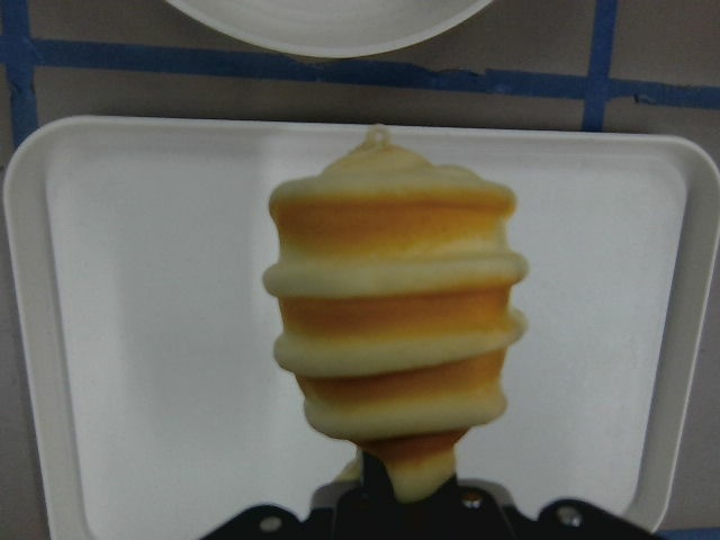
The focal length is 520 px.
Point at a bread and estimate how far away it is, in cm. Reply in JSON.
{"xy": [394, 314], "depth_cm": 11.3}
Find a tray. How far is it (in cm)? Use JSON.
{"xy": [134, 338], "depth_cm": 23.2}
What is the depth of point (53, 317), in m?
0.225
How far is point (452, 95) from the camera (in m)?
0.225
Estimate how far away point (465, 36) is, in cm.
21.9
